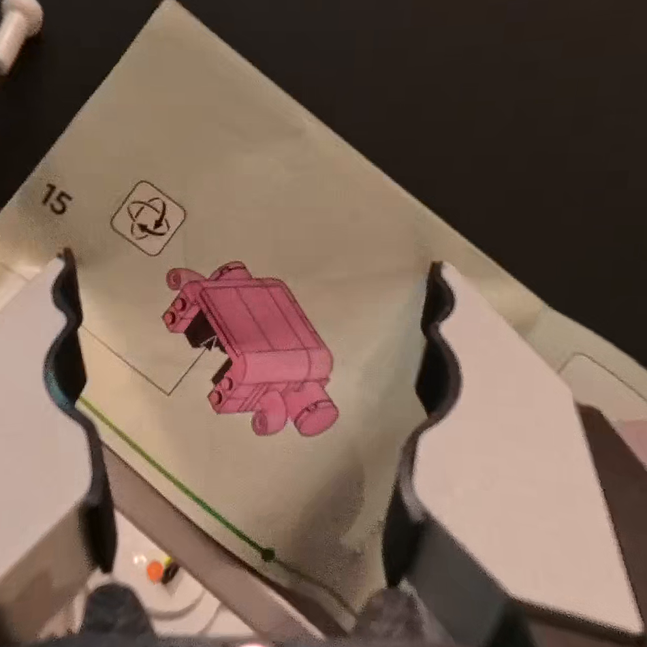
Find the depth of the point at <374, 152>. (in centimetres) 14.5 centimetres
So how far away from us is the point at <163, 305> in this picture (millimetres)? 139 millimetres
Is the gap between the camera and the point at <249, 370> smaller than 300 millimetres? yes
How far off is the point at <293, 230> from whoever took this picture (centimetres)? 14.2 centimetres
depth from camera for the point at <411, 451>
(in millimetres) 81 millimetres
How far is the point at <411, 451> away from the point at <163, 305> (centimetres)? 8.2 centimetres
